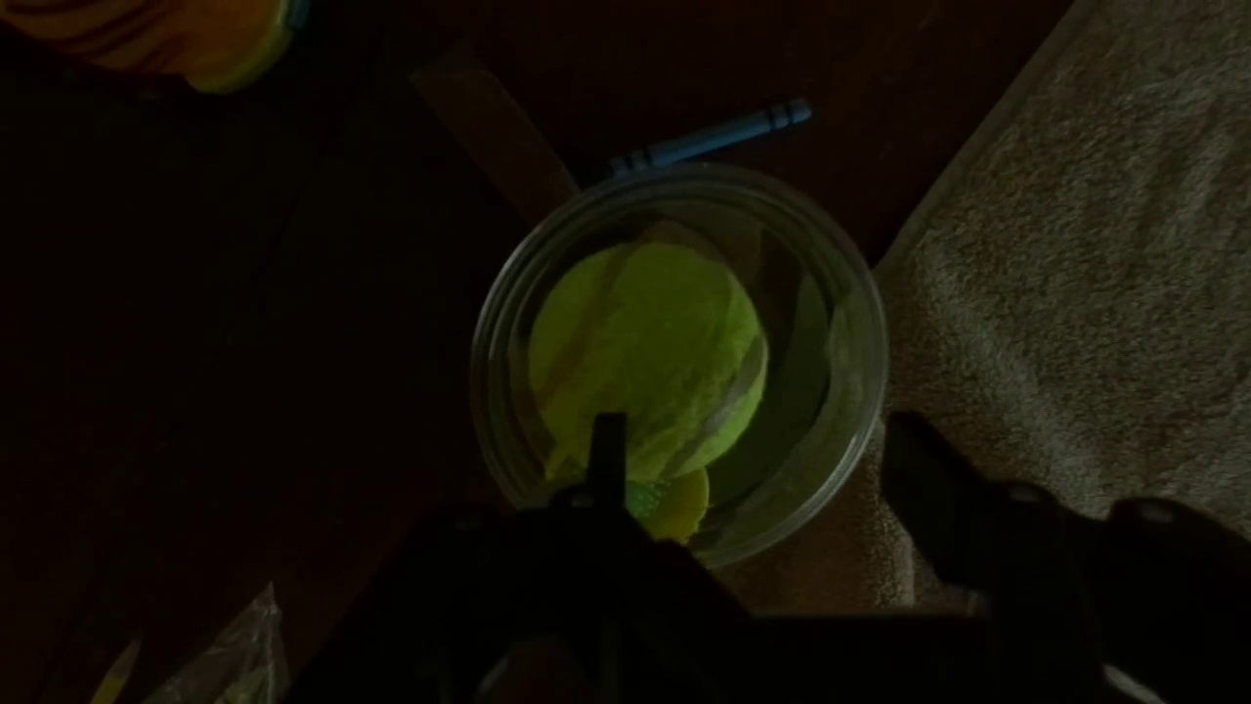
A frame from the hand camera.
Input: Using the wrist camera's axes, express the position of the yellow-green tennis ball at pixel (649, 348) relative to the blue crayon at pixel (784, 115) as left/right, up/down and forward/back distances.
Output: 5.0 centimetres left, 8.3 centimetres down, 8.9 centimetres back
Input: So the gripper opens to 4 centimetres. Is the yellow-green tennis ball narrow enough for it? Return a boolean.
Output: false
